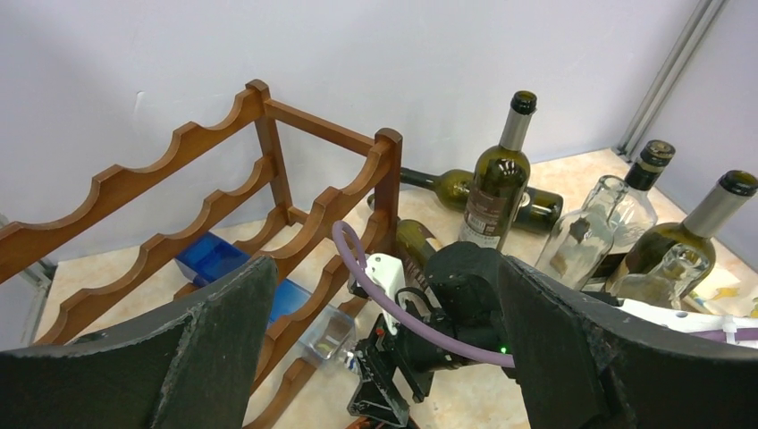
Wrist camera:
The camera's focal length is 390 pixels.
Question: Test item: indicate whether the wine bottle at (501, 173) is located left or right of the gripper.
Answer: Right

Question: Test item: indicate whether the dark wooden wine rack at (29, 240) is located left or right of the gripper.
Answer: Left

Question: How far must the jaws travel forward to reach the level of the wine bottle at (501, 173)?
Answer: Approximately 289 mm

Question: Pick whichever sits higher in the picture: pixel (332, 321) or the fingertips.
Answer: The fingertips

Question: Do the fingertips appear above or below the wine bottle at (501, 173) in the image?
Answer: Below

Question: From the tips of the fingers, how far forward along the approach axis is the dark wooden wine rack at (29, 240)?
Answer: Approximately 122 mm

